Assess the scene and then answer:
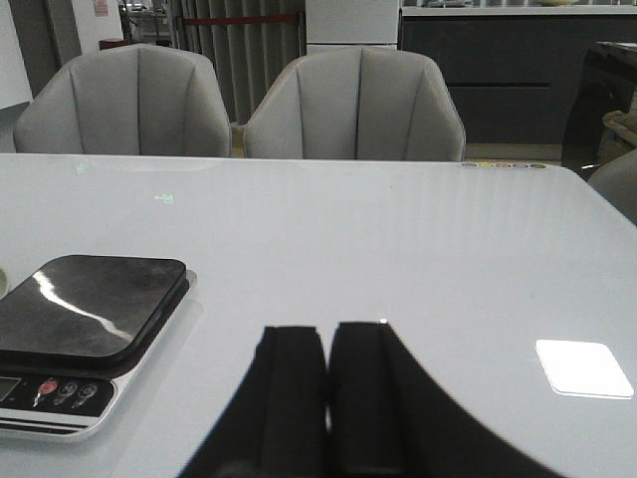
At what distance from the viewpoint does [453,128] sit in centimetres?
99.9

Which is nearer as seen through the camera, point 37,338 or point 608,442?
point 608,442

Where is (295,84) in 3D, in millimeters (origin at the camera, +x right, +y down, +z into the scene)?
(-47, -329, 1127)

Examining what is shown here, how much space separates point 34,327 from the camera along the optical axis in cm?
37.9

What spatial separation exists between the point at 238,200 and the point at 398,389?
639mm

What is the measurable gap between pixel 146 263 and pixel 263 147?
66.7 centimetres

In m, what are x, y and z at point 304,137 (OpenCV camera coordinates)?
(-0.027, -0.209, 1.145)

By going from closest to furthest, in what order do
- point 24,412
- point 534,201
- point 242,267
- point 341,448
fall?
point 341,448, point 24,412, point 242,267, point 534,201

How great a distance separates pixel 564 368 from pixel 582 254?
0.700 feet

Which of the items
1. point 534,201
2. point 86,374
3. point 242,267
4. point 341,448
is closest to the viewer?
point 341,448

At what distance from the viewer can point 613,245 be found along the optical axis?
1.883 ft

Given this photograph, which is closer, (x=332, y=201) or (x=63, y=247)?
(x=63, y=247)

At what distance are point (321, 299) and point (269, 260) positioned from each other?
98 millimetres

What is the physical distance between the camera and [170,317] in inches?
16.21

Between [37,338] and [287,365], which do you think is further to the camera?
[37,338]

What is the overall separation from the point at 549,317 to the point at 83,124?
3.590 feet

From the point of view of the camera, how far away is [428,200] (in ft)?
2.307

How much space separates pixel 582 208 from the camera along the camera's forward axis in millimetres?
670

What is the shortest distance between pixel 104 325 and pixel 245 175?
466mm

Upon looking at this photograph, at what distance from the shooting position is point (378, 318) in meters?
0.450

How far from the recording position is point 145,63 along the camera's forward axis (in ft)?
3.862

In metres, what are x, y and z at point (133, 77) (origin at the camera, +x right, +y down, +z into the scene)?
(-0.437, -0.361, 1.187)

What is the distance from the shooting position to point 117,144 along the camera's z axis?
1.196 m
